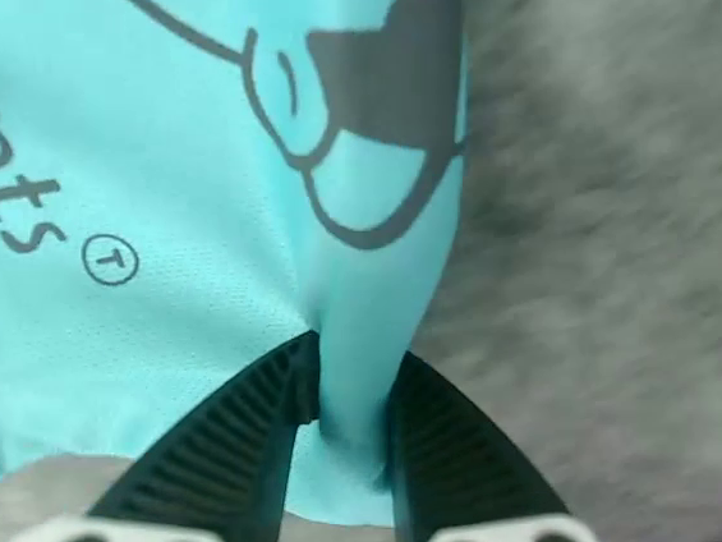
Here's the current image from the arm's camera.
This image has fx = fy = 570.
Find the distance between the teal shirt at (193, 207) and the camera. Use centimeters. 13 centimeters.
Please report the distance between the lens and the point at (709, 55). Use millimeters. 111 millimeters.
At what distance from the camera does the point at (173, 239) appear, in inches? Around 5 inches.
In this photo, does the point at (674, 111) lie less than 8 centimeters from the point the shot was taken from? no
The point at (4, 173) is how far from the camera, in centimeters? 13 centimeters.
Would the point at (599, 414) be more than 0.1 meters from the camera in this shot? yes
